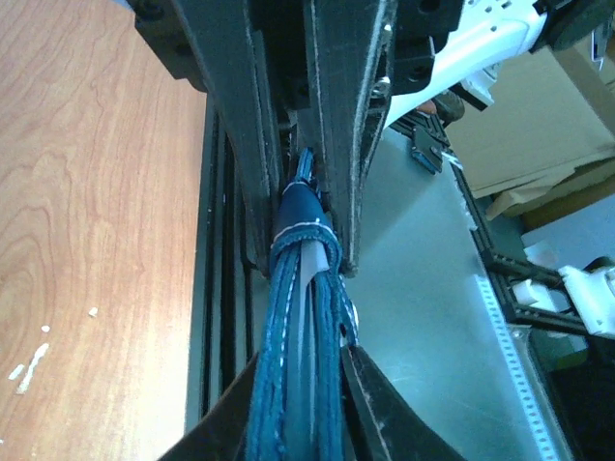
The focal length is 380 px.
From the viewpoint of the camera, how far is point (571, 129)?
255.6cm

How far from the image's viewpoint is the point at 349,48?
85 mm

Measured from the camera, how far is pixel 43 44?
0.394 m

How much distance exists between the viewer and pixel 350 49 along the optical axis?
85 mm

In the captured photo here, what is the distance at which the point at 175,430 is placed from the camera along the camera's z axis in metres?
0.283

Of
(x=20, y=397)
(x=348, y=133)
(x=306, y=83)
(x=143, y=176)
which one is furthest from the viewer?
(x=143, y=176)

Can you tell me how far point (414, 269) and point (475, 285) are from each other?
160 mm

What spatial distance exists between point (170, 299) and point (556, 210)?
336.0 centimetres

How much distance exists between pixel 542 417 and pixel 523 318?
0.159 metres

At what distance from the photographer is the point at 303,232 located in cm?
8.0

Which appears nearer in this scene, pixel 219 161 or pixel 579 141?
pixel 219 161

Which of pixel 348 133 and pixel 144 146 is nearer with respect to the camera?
pixel 348 133

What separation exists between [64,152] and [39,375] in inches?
7.87

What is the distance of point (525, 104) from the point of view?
2.571 meters

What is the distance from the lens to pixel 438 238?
67.3 centimetres

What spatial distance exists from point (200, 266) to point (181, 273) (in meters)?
0.022

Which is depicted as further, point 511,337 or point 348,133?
point 511,337

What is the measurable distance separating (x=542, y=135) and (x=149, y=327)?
9.688 feet

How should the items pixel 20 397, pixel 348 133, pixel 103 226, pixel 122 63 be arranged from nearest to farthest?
pixel 348 133 → pixel 20 397 → pixel 103 226 → pixel 122 63

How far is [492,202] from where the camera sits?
280.3 centimetres

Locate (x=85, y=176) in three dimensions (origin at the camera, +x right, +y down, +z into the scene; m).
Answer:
(-0.206, -0.050, 0.346)

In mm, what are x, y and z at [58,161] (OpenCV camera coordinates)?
(-226, -62, 338)

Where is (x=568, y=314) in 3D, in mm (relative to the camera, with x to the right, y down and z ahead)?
(534, 172, 771)
